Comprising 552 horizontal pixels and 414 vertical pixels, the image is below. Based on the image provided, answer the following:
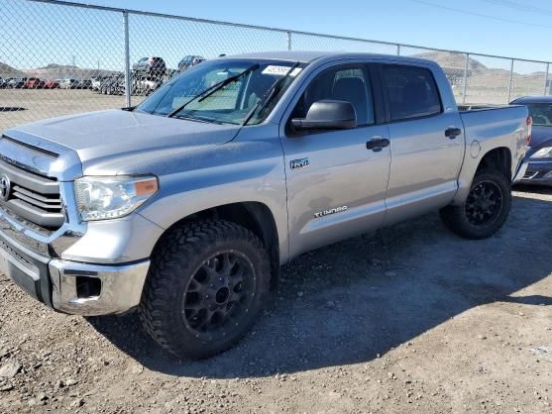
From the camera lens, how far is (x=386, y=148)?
13.3 ft

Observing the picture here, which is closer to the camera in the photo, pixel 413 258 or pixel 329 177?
pixel 329 177

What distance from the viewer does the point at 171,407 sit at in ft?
9.07

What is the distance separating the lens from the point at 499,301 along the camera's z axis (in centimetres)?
409

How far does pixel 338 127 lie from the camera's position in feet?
11.1

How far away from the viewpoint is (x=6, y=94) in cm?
702

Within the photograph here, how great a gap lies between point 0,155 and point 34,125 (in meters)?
0.33

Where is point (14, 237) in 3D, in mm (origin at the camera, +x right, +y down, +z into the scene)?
(-1543, 178, 3036)

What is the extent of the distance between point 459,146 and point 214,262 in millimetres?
2851

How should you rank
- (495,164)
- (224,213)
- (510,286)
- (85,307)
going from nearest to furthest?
(85,307)
(224,213)
(510,286)
(495,164)

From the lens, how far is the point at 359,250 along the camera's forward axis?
16.9 ft

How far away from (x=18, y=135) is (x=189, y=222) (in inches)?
50.3

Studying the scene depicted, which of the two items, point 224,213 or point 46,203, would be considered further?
point 224,213

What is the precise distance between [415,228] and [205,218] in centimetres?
344

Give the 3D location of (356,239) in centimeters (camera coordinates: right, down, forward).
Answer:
(85, 34, 542)

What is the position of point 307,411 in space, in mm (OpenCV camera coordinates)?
(170, 1092, 2753)

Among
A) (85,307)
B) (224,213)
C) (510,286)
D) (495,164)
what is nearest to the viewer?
(85,307)

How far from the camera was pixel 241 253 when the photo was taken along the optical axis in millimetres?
3200

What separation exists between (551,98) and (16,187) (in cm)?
902

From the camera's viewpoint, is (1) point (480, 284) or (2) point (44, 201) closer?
(2) point (44, 201)

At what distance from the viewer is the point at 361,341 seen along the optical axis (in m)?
3.46

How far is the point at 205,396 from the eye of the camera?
9.40 feet

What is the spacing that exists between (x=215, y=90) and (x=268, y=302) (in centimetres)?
167
